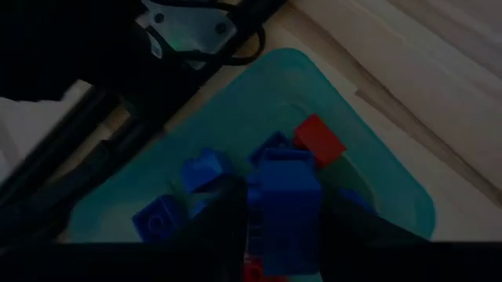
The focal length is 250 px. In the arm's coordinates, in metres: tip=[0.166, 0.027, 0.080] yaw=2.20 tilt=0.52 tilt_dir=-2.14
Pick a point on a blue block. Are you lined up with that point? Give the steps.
Blue block: at (286, 192)
Going straight down, the gripper lands at: (276, 187)
Gap right in the picture ≈ 0.006 m
Gap up in the picture ≈ 0.000 m
Picture right, in the arm's axes = (cos(yaw), sin(yaw)) = (cos(2.20), sin(2.20)) = (-0.589, 0.808)
Picture up, in the arm's axes = (-sin(yaw), cos(yaw)) = (-0.808, -0.589)
Move = gap right * picture right + gap up * picture up = 0.006 * (-0.589, 0.808) + 0.000 * (-0.808, -0.589) = (-0.004, 0.005) m
New position = tip + move = (0.166, 0.027) + (-0.004, 0.005) = (0.162, 0.032) m
Distance to move = sqrt((-0.004)^2 + 0.005^2) = 0.006 m
Lined up (within 0.02 m)? 0.006 < 0.02, so yes
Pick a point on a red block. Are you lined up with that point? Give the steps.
Red block: at (319, 140)
Going straight down, the gripper lands at: (276, 187)
Gap right in the picture ≈ 0.022 m
Gap up in the picture ≈ 0.029 m
Picture right, in the arm's axes = (cos(yaw), sin(yaw)) = (cos(2.20), sin(2.20)) = (-0.589, 0.808)
Picture up, in the arm's axes = (-sin(yaw), cos(yaw)) = (-0.808, -0.589)
Move = gap right * picture right + gap up * picture up = 0.022 * (-0.589, 0.808) + 0.029 * (-0.808, -0.589) = (-0.036, 0.001) m
New position = tip + move = (0.166, 0.027) + (-0.036, 0.001) = (0.130, 0.028) m
Distance to move = sqrt((-0.036)^2 + 0.001^2) = 0.036 m
Lined up (within 0.02 m)? 0.036 >= 0.02, so no
